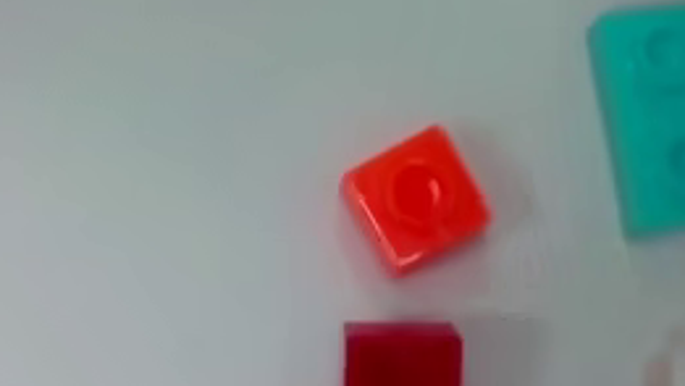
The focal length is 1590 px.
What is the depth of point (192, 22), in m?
0.22
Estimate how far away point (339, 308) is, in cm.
21.5
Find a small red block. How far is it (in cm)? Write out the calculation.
Location: (415, 193)
Opposite edges: (365, 229), (467, 174)
Apparent size = sqrt((467 - 365)**2 + (229 - 174)**2) = 116 px
True size ~ 1.6 cm
Depth = focal length * true size / apparent size = 1590 * 1.6 / 116 = 21.9 cm
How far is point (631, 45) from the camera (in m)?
0.22
